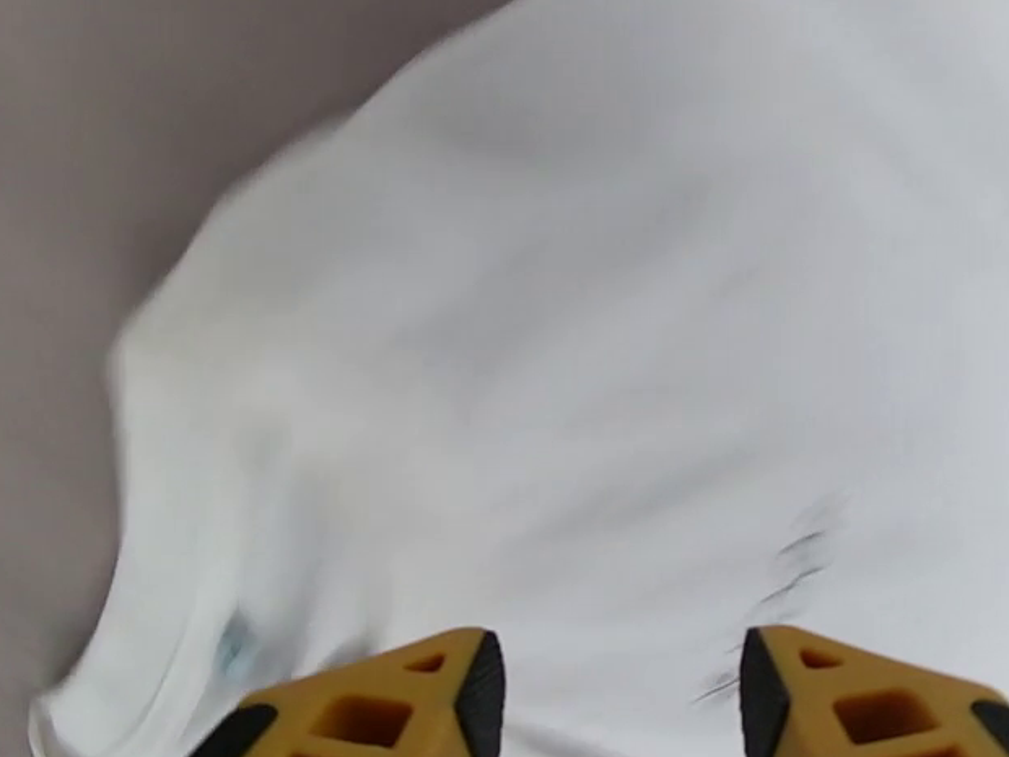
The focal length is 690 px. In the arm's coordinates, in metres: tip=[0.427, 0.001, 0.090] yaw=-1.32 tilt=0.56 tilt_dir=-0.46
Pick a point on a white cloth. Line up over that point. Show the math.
White cloth: pixel (679, 321)
Spot straight below the gripper: (481, 514)
Gap right in the image ≈ 0.053 m
Gap up in the image ≈ 0.047 m
Image right, in the arm's axes = (cos(yaw), sin(yaw)) = (cos(-1.32), sin(-1.32)) = (0.248, -0.969)
Image up, in the arm's axes = (-sin(yaw), cos(yaw)) = (0.969, 0.248)
Move = gap right · image right + gap up · image up = 0.053 · (0.248, -0.969) + 0.047 · (0.969, 0.248) = (0.059, -0.040) m
Goal = tip + move = (0.427, 0.001) + (0.059, -0.040) = (0.486, -0.039) m
Distance to move = √(0.059² + (-0.040)²) = 0.071 m
Lined up to begin with (within 0.02 m)? 0.071 ≥ 0.02, so no
